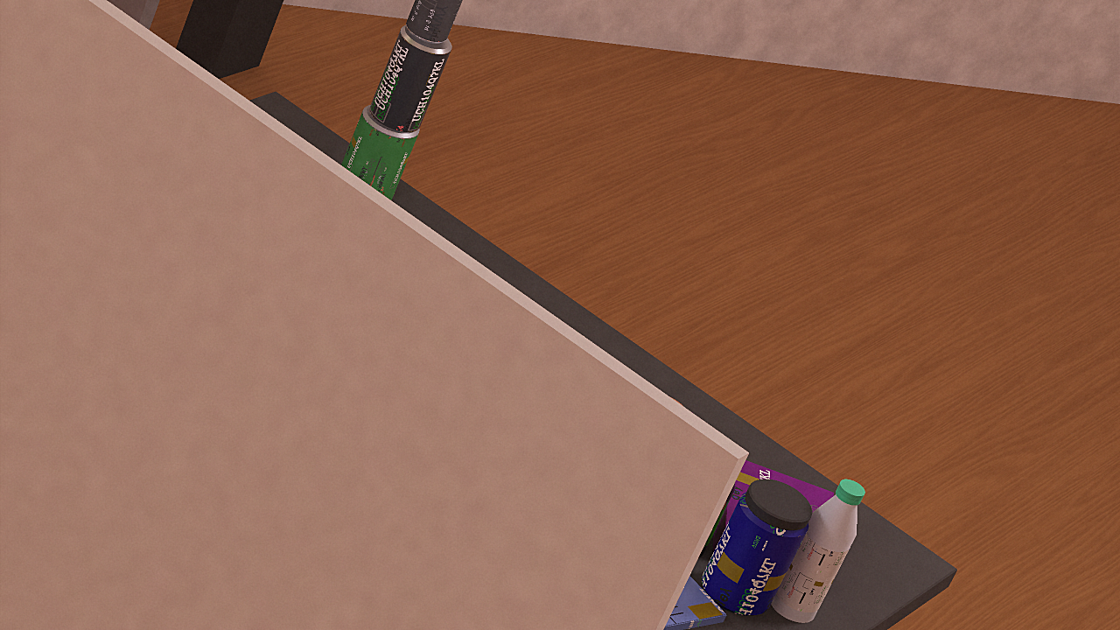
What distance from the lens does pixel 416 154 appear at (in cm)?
619.8

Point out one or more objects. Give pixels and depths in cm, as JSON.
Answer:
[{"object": "can", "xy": [409, 82], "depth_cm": 439.4}, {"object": "bottle", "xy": [820, 555], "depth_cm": 401.2}]

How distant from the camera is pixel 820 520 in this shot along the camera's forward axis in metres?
4.005

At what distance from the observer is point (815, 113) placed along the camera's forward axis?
692.6 cm

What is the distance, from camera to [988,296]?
6550 millimetres

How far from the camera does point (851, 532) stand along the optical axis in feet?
13.149

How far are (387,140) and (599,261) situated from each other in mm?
1716

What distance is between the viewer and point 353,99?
6279mm

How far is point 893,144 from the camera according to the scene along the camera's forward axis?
693.9 centimetres

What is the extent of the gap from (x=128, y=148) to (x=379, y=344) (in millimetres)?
334

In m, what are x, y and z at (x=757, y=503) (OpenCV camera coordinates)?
(0.215, 0.206, 3.966)

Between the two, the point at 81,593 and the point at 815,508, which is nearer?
the point at 81,593

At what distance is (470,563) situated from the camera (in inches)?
136.63

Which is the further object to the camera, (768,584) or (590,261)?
(590,261)

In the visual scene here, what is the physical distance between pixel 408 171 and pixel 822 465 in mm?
886

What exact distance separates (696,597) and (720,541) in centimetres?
6.8

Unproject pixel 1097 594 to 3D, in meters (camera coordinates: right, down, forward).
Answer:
(0.860, 0.447, 5.809)

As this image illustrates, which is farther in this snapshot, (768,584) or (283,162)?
(768,584)
